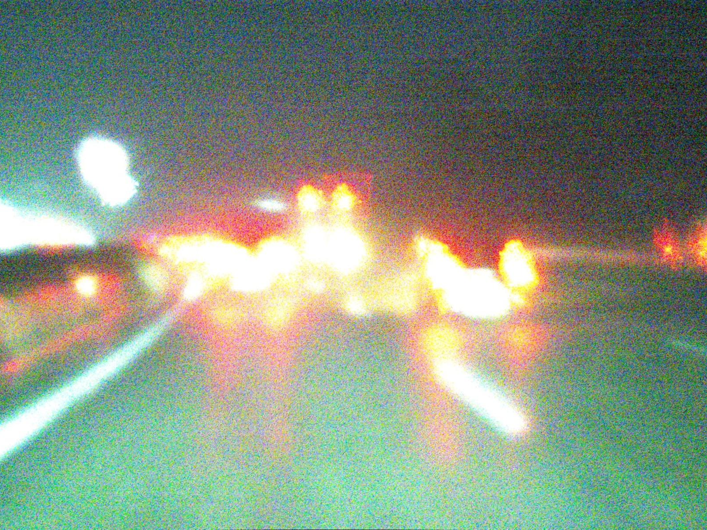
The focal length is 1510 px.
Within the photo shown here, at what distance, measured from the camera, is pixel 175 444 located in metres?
11.5

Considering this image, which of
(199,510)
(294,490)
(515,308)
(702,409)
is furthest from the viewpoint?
(515,308)

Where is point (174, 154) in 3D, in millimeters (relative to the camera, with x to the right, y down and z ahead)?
(-4340, -2666, 36661)

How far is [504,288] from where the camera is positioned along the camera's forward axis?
25.3 metres

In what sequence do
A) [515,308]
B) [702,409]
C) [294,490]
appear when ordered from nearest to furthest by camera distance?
[294,490] < [702,409] < [515,308]

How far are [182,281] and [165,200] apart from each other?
6.55 feet

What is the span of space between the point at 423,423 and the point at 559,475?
2160 millimetres

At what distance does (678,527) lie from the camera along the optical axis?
8.13 metres

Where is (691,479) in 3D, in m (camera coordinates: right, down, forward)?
(2.17, 1.37, 9.78)

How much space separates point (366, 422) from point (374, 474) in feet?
8.11

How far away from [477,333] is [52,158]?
14.8 metres

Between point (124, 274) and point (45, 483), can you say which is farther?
point (124, 274)

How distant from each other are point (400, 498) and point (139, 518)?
158cm

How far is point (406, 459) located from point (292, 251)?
24410mm

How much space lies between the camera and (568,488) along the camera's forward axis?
366 inches

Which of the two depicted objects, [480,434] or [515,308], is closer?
[480,434]

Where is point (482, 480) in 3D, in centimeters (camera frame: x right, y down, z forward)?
(82, 136, 962)

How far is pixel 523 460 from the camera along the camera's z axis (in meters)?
10.5

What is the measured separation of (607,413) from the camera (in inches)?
539

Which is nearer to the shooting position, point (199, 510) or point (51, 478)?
point (199, 510)

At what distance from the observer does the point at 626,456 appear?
35.1 ft

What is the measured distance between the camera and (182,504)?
870 centimetres

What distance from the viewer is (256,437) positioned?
11717mm
